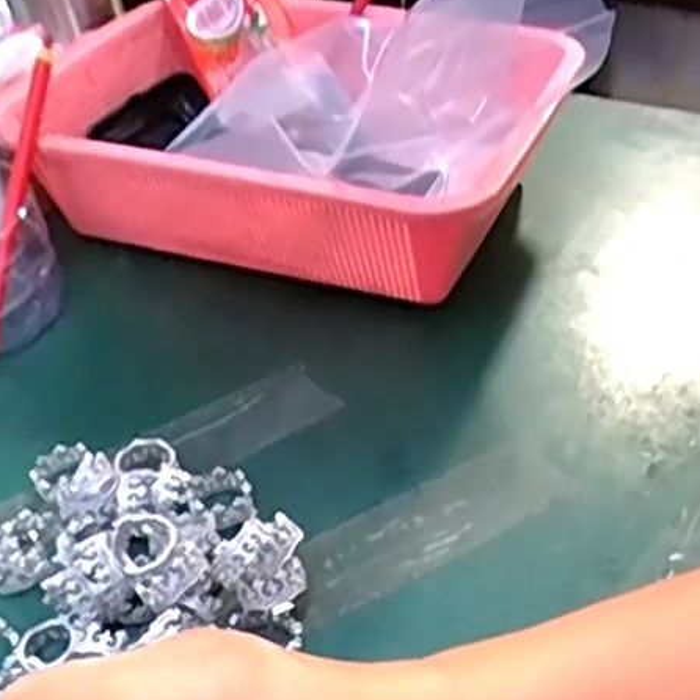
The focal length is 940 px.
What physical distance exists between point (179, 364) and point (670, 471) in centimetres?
25.0

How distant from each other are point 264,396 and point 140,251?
15.4 cm

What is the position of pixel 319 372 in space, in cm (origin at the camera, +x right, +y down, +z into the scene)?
(-1.5, 1.2, 47.9)

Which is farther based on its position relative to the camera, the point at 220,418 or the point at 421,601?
the point at 220,418

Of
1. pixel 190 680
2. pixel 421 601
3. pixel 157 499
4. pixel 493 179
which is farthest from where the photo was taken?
pixel 493 179

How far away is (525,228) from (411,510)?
22.7 cm

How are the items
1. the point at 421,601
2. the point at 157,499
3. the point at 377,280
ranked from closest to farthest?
the point at 421,601
the point at 157,499
the point at 377,280

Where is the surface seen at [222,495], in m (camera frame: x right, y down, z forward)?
(-0.056, 0.064, 0.411)

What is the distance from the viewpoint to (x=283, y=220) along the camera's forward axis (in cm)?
48.6

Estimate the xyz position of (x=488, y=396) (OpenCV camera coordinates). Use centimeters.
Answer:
(6.6, 2.2, 44.1)

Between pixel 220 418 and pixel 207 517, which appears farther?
pixel 220 418

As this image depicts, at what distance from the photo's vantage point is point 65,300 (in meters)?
0.539

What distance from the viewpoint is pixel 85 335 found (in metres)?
0.519

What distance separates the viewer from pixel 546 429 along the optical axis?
0.428m

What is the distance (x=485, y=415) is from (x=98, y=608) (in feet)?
0.623

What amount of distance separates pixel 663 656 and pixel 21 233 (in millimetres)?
408

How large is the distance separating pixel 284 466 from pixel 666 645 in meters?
0.209

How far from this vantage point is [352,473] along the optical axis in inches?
16.50

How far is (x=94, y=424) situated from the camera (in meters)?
0.463

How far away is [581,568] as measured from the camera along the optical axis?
362 millimetres

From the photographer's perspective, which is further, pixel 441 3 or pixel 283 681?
pixel 441 3

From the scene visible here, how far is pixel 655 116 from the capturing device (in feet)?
2.150

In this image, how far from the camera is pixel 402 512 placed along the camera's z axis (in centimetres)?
39.6
